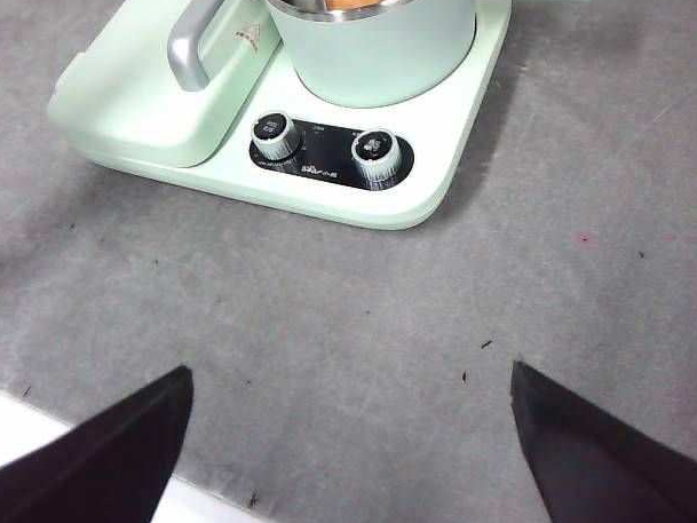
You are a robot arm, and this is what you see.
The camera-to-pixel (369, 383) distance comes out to 35.9 cm.
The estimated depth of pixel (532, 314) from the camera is 35.5 cm.
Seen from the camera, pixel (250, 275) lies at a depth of 42.4 cm.
